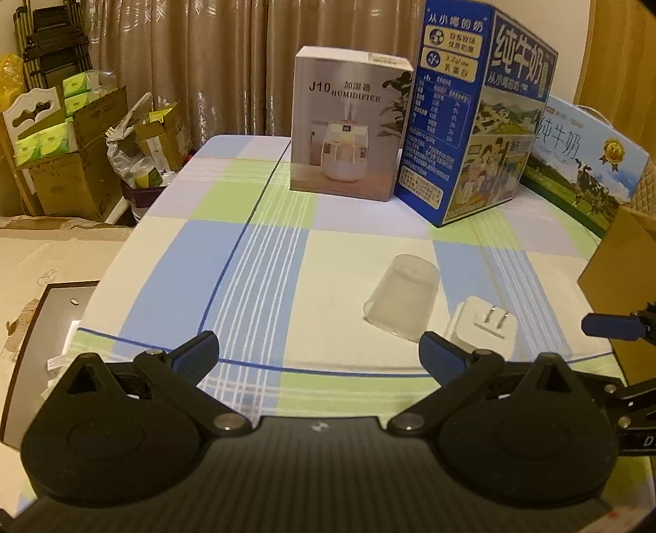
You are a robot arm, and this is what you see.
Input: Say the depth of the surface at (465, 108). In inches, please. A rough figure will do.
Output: 11 in
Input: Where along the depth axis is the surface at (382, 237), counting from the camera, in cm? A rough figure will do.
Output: 35 cm
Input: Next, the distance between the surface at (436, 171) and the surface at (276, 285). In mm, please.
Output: 229 mm
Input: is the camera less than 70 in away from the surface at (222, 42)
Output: yep
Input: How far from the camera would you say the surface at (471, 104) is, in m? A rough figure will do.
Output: 0.26 m
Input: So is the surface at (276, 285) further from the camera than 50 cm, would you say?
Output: nope
